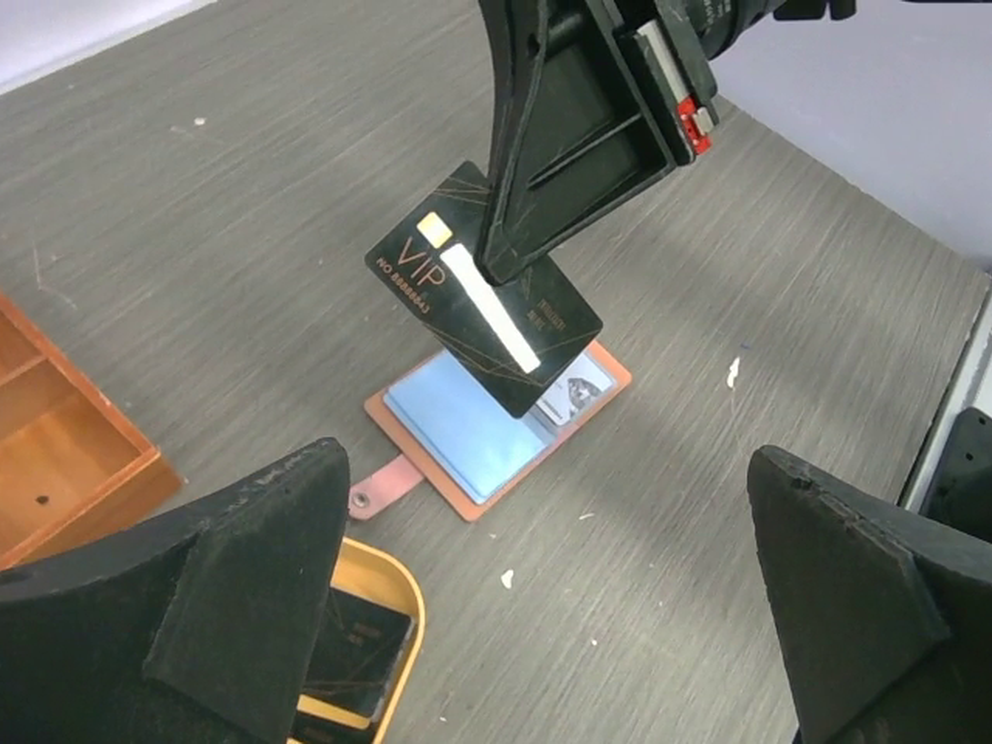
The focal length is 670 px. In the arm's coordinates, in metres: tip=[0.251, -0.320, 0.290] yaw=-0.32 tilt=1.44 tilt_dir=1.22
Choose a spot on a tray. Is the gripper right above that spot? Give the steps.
Tray: pixel (34, 473)
Spot straight below the gripper: (453, 660)
Offset right in the picture: about -0.240 m
Offset up in the picture: about 0.087 m
Picture right, in the arm's axes = (cos(yaw), sin(yaw)) = (cos(-0.32), sin(-0.32)) = (0.949, -0.315)
Picture up, in the arm's axes = (-sin(yaw), cos(yaw)) = (0.315, 0.949)
Move = offset right * picture right + offset up * picture up = -0.240 * (0.949, -0.315) + 0.087 * (0.315, 0.949) = (-0.200, 0.158) m
Goal = tip + move = (0.251, -0.320) + (-0.200, 0.158) = (0.051, -0.162) m
Length of the move = sqrt((-0.200)^2 + 0.158^2) = 0.255 m
Lined up (within 0.02 m)? 0.255 >= 0.02, so no
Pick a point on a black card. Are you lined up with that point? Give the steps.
Black card: pixel (515, 329)
Spot straight below the gripper: (453, 660)
Offset right in the picture: about 0.001 m
Offset up in the picture: about 0.085 m
Picture right, in the arm's axes = (cos(yaw), sin(yaw)) = (cos(-0.32), sin(-0.32)) = (0.949, -0.315)
Picture up, in the arm's axes = (-sin(yaw), cos(yaw)) = (0.315, 0.949)
Move = offset right * picture right + offset up * picture up = 0.001 * (0.949, -0.315) + 0.085 * (0.315, 0.949) = (0.028, 0.080) m
Goal = tip + move = (0.251, -0.320) + (0.028, 0.080) = (0.279, -0.240) m
Length of the move = sqrt(0.028^2 + 0.080^2) = 0.085 m
Lined up (within 0.02 m)? 0.085 >= 0.02, so no
